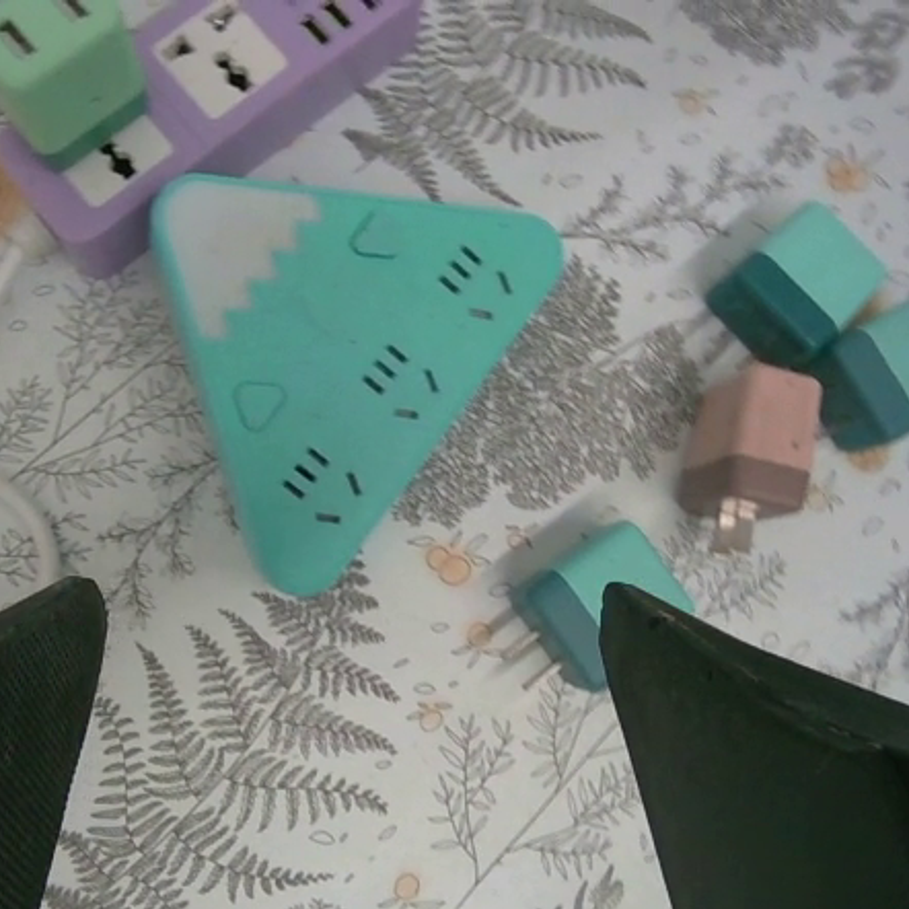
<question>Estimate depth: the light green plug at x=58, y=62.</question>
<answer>~219 mm</answer>
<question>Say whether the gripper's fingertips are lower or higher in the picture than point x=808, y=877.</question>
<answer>Higher</answer>
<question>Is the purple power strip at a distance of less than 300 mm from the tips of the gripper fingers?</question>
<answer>Yes</answer>
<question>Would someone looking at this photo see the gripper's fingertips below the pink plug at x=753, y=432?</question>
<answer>Yes</answer>
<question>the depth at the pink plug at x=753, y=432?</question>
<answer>~257 mm</answer>
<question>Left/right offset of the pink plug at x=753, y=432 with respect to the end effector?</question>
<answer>Right: 129 mm</answer>
